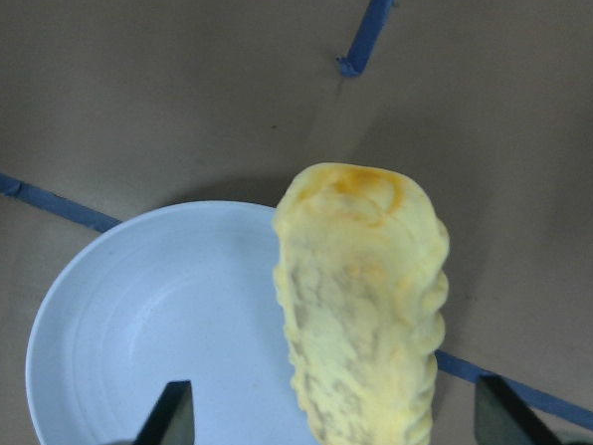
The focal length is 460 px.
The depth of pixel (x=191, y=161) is 229 mm.
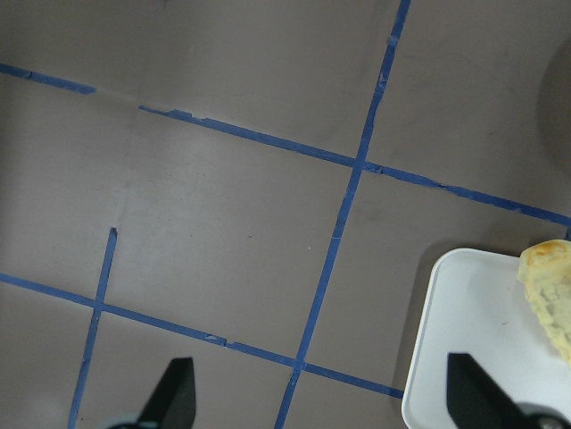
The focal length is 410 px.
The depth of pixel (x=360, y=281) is 459 mm.
